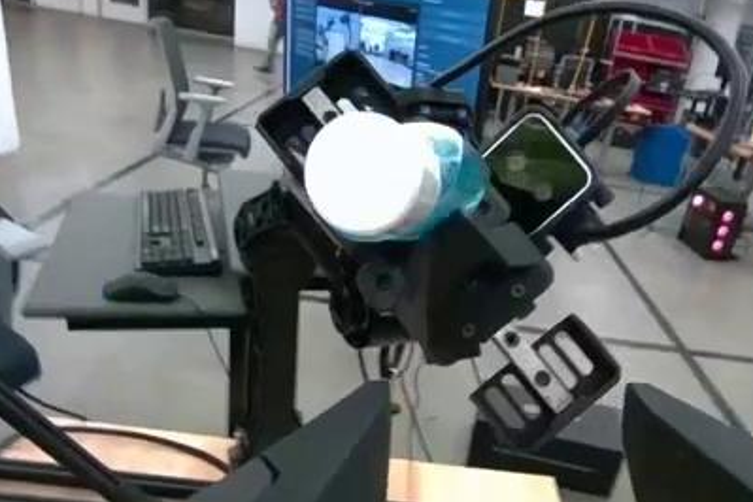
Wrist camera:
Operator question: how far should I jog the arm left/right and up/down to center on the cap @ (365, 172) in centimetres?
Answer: left 4, then up 3
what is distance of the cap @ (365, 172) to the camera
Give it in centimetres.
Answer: 18
